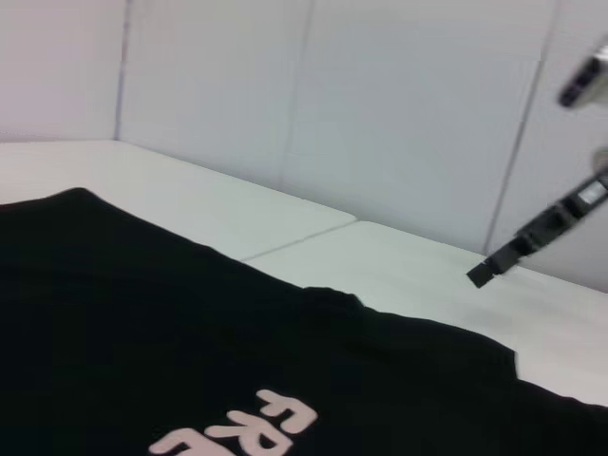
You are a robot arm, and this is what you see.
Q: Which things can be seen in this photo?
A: A black cloth garment with pale lettering, a white tabletop, a pale panelled wall and part of a dark gripper.
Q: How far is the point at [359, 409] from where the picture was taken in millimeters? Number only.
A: 382
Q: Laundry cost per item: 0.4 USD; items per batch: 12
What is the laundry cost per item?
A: 0.4 USD
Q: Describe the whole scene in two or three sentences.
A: A dark piece of fabric with pale printed letters lies across a white surface. Behind it stands a plain pale wall with thin vertical seams. Part of a dark gripper reaches in from the right edge.
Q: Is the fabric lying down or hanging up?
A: Lying down
